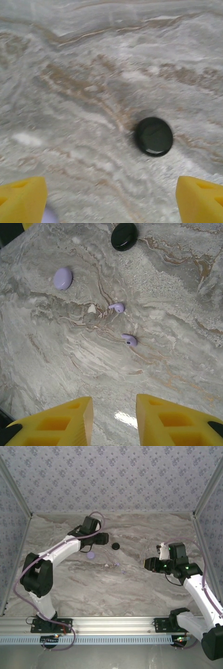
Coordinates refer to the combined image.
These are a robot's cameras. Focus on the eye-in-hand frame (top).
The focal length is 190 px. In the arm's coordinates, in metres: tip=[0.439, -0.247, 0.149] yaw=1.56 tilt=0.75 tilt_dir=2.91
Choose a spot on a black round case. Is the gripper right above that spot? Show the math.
Black round case: pixel (153, 137)
Going straight down, the gripper lands at: (88, 177)
Gap right in the picture ≈ 0.074 m
Gap up in the picture ≈ 0.046 m
Picture right, in the arm's axes = (cos(yaw), sin(yaw)) = (cos(1.56), sin(1.56)) = (0.011, 1.000)
Picture up, in the arm's axes = (-sin(yaw), cos(yaw)) = (-1.000, 0.011)
Move = gap right × picture right + gap up × picture up = 0.074 × (0.011, 1.000) + 0.046 × (-1.000, 0.011) = (-0.045, 0.075) m
New position = tip + move = (0.439, -0.247) + (-0.045, 0.075) = (0.394, -0.172) m
Length of the move = √((-0.045)² + 0.075²) = 0.087 m
Lined up (within 0.02 m)? 0.087 ≥ 0.02, so no
